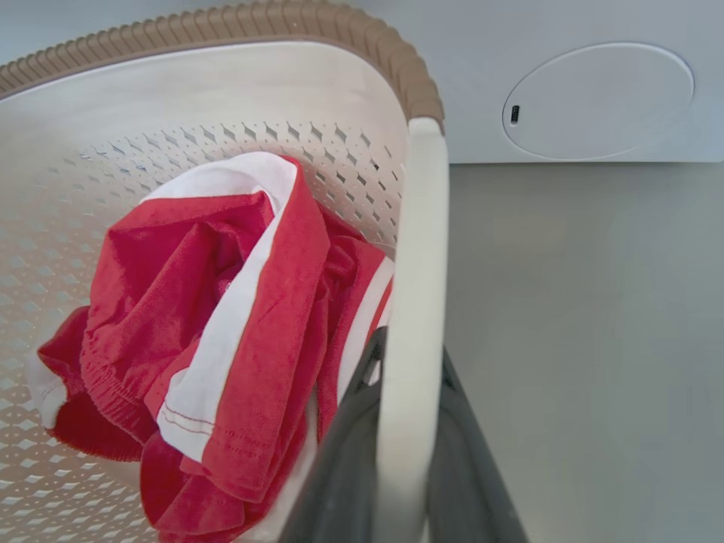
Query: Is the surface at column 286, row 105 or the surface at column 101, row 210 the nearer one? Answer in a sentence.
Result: Out of the surface at column 286, row 105 and the surface at column 101, row 210, closest to the camera is the surface at column 286, row 105.
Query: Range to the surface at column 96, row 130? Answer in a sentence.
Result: In camera coordinates, the surface at column 96, row 130 has a depth of 19.3 centimetres.
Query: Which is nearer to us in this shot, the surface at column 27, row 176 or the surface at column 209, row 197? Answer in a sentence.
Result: Of the surface at column 27, row 176 and the surface at column 209, row 197, the lower depth value goes to the surface at column 209, row 197.
